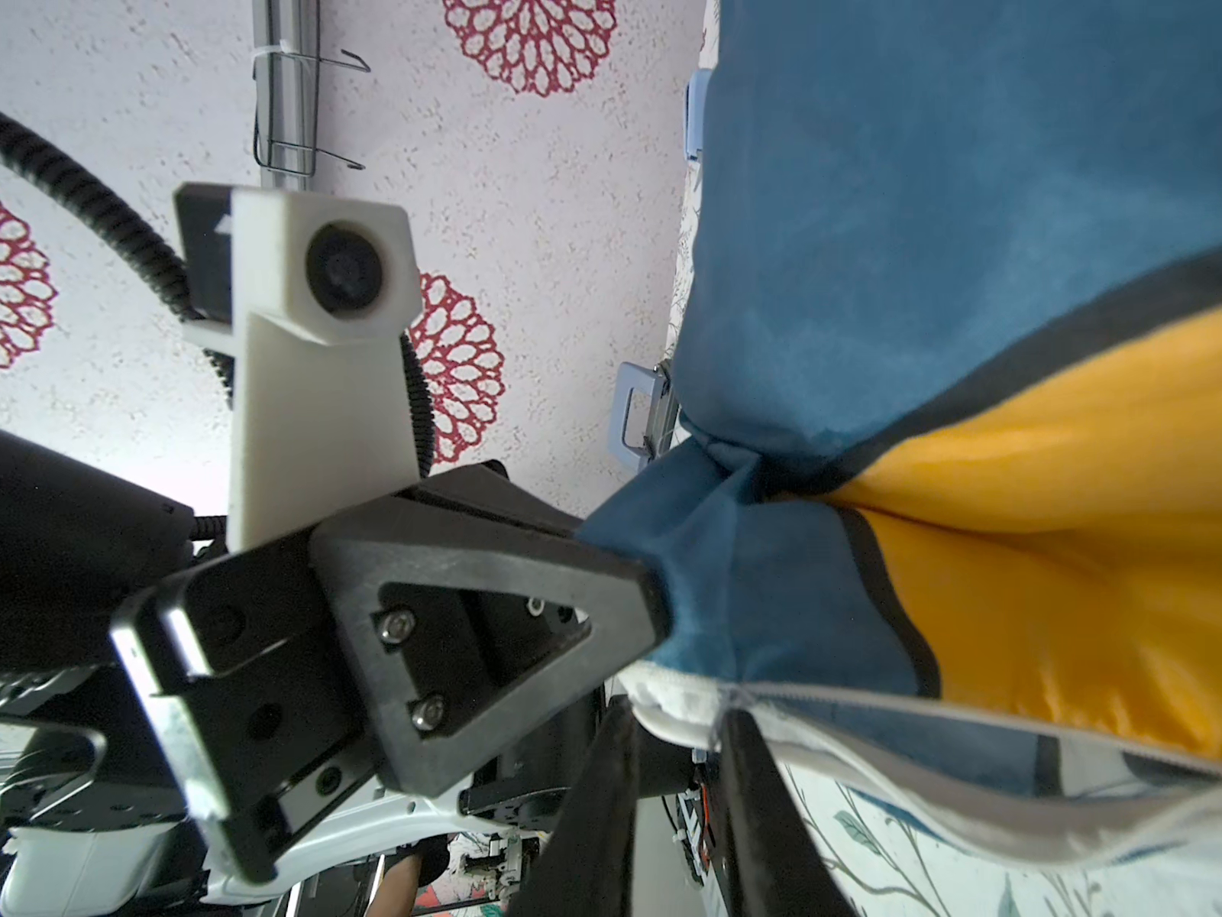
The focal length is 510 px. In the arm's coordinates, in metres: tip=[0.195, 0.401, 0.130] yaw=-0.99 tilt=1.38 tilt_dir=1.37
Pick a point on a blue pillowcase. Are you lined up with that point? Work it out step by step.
Blue pillowcase: pixel (982, 198)
Spot straight below the gripper: (812, 737)
Error right in the picture ≈ 0.062 m
Error up in the picture ≈ 0.066 m
Picture right, in the arm's axes = (cos(yaw), sin(yaw)) = (cos(-0.99), sin(-0.99)) = (0.549, -0.836)
Picture up, in the arm's axes = (-sin(yaw), cos(yaw)) = (0.836, 0.549)
Move = error right × picture right + error up × picture up = 0.062 × (0.549, -0.836) + 0.066 × (0.836, 0.549) = (0.089, -0.016) m
New position = tip + move = (0.195, 0.401) + (0.089, -0.016) = (0.284, 0.385) m
Distance to move = √(0.089² + (-0.016)²) = 0.090 m
Lined up (within 0.02 m)? 0.090 ≥ 0.02, so no
